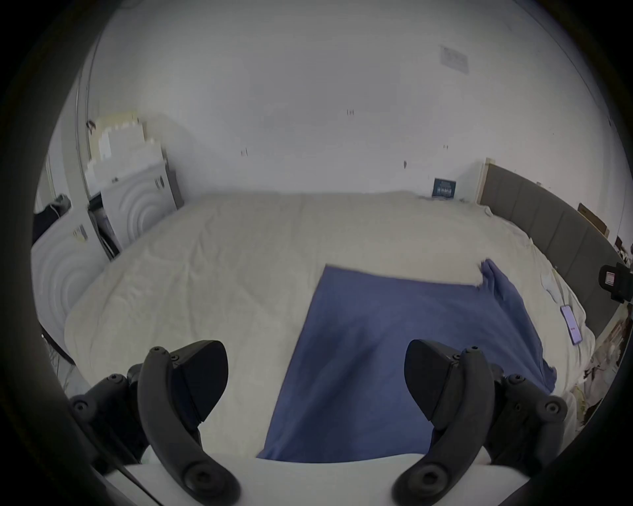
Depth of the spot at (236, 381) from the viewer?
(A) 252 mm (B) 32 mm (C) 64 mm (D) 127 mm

(A)

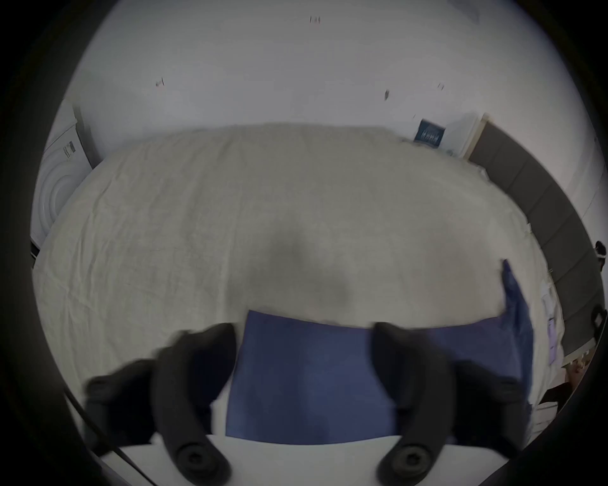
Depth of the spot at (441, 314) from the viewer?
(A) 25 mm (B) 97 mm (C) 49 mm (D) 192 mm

(D)

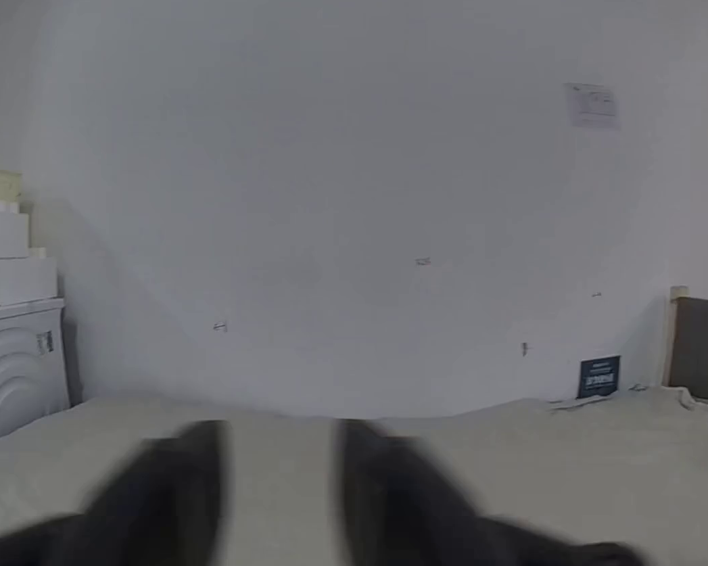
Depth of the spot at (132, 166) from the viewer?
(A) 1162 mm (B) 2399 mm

(A)

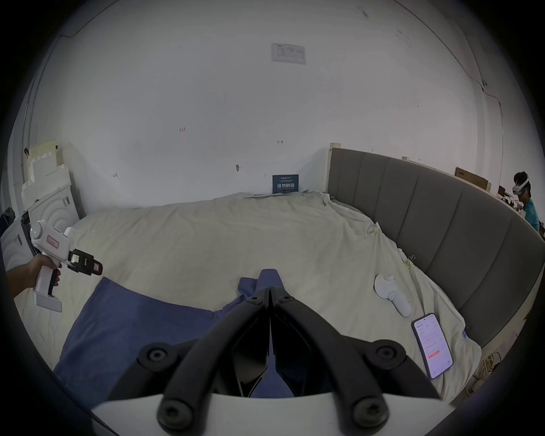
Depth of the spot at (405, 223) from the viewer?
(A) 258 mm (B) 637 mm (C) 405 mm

(C)

